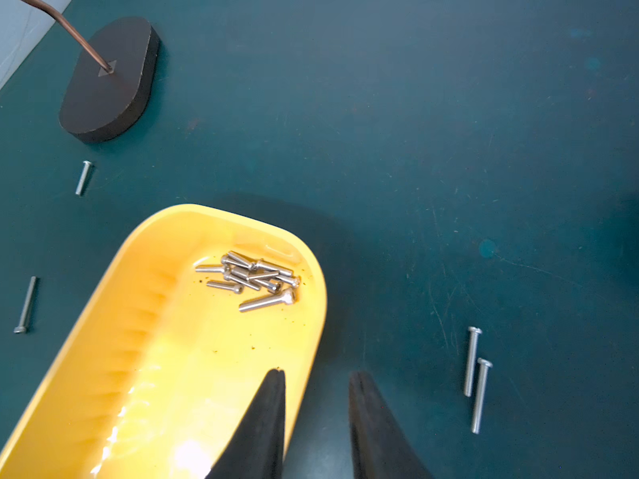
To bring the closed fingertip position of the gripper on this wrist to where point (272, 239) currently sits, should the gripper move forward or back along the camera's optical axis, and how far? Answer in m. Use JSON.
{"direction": "forward", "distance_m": 0.105}

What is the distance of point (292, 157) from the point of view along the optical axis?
0.296 meters

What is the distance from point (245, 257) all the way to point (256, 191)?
71 mm

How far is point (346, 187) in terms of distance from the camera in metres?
0.272

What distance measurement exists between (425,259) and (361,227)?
2.37 inches

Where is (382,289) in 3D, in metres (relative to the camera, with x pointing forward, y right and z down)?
(0.230, 0.053, 0.039)

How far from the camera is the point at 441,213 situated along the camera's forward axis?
249 mm

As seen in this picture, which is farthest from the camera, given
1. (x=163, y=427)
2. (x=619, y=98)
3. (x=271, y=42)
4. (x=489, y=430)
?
(x=271, y=42)

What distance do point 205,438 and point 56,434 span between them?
105 millimetres

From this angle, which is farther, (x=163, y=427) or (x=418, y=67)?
(x=418, y=67)

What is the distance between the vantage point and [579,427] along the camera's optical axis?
0.602 feet

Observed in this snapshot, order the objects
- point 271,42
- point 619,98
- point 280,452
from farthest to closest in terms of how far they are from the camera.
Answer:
1. point 271,42
2. point 619,98
3. point 280,452

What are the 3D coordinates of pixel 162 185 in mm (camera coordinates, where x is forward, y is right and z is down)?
(305, -185, -59)

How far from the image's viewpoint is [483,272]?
0.741 ft

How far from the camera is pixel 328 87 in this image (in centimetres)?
32.9

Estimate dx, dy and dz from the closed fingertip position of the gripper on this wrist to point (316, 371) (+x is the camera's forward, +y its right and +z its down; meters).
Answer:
(0.117, 0.002, 0.047)

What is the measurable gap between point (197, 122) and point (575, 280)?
0.410 meters

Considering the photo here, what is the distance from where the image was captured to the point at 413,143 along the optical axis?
28.2 centimetres

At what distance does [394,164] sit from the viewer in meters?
0.275

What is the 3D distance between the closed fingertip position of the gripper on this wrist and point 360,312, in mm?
135

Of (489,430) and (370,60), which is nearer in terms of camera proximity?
(489,430)

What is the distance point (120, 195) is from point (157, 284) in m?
0.147

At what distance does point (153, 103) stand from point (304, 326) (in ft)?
1.172

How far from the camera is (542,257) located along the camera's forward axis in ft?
0.738

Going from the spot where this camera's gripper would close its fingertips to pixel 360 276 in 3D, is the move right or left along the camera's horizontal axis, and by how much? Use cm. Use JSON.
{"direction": "right", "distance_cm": 4.0}

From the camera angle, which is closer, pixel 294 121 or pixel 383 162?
pixel 383 162

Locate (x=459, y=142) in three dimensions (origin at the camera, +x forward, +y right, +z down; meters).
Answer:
(0.276, 0.138, -0.090)
